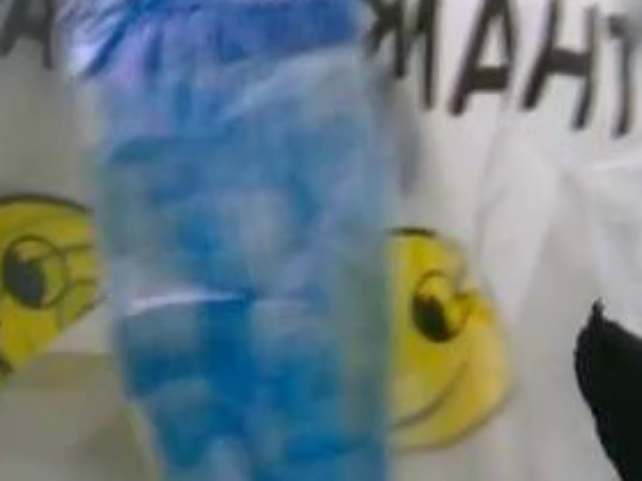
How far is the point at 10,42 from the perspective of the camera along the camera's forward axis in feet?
0.750

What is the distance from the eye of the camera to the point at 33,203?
0.244 m

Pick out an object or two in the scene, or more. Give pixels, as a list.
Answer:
- bag (247, 429)

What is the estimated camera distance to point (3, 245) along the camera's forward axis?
24.0cm

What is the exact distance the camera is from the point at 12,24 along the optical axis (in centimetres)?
22.8

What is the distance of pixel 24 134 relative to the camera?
0.782 feet
